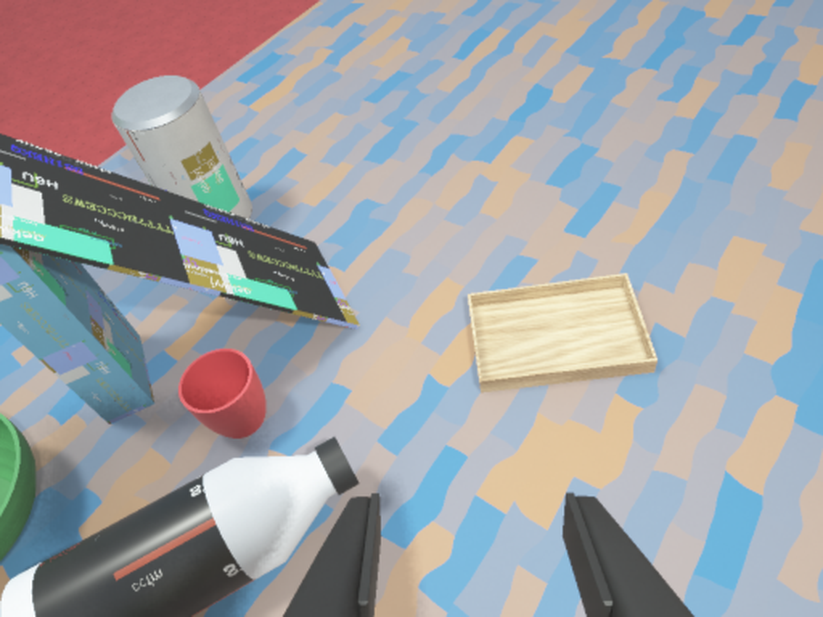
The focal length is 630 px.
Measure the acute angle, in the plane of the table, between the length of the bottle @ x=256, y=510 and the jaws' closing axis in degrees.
29°.
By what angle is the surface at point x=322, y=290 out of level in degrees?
50°.
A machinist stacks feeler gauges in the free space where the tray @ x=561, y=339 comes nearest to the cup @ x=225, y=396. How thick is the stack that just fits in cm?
13.7 centimetres.
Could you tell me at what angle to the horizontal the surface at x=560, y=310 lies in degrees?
0°.
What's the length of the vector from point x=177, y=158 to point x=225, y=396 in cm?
18.0 centimetres.
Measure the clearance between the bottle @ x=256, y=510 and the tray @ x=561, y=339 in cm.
9.4 centimetres.
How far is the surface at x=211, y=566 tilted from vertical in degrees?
37°.
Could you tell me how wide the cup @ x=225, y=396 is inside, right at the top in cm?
4.2 centimetres.
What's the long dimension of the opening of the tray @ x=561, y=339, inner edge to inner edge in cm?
10.6 centimetres.
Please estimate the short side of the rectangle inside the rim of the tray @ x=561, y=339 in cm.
6.8 centimetres.
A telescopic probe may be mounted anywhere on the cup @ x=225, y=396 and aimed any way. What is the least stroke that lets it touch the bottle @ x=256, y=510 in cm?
3.0 centimetres.
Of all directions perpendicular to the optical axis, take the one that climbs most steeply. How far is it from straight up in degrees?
50°.
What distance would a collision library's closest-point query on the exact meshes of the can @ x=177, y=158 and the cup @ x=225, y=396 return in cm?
15.3 centimetres.
